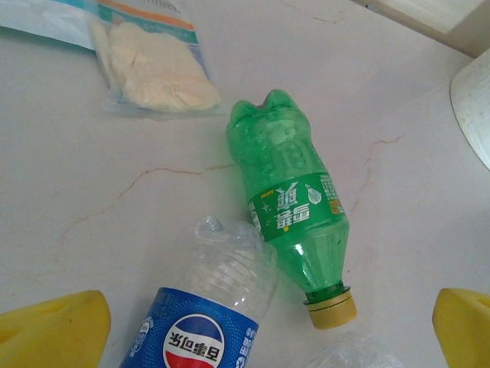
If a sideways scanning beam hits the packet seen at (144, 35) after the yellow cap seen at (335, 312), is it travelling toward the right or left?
left
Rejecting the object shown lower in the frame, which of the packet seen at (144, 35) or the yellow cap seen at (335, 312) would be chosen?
the packet
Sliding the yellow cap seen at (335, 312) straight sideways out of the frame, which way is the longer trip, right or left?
left
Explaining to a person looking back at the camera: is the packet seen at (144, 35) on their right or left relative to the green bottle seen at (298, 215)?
right
